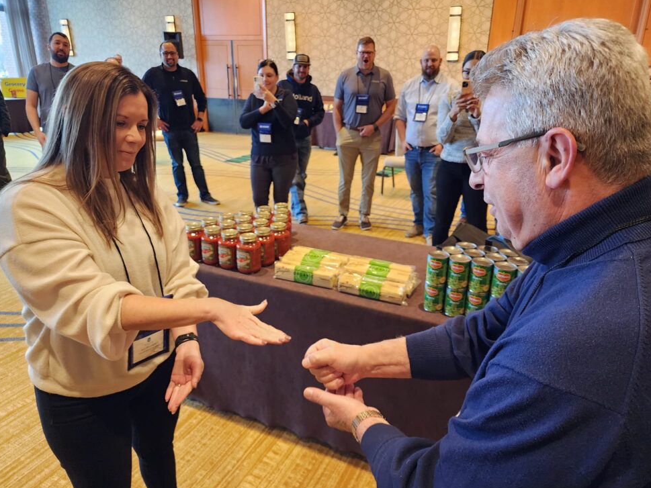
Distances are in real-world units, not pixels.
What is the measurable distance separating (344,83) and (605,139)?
4448 millimetres

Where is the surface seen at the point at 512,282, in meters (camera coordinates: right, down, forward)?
(0.46, 0.09, 1.09)

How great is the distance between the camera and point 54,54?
473 cm

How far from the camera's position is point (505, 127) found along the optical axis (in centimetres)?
76

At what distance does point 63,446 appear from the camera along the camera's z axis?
1223 millimetres

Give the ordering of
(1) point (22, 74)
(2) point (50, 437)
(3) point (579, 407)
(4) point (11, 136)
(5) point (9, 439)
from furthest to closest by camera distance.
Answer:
(1) point (22, 74)
(4) point (11, 136)
(5) point (9, 439)
(2) point (50, 437)
(3) point (579, 407)

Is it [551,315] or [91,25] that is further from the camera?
[91,25]

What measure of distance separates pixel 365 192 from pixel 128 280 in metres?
3.87

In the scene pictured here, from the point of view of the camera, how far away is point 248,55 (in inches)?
462

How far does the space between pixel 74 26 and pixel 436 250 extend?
15602 mm

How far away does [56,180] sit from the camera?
45.6 inches

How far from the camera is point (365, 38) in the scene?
467 cm

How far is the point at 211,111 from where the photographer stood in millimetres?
12768

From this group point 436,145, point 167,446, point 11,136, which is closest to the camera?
point 167,446

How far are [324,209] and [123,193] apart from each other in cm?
464

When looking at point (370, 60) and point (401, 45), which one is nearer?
point (370, 60)

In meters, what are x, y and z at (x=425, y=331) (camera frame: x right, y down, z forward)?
(0.29, 0.25, 1.28)

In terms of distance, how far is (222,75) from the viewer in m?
12.2

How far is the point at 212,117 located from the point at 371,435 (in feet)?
42.7

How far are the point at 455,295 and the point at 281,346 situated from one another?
2.76 feet

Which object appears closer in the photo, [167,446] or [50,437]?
[50,437]

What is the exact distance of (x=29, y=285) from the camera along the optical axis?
41.0 inches

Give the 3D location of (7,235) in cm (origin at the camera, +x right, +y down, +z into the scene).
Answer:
(-74, -2, 105)
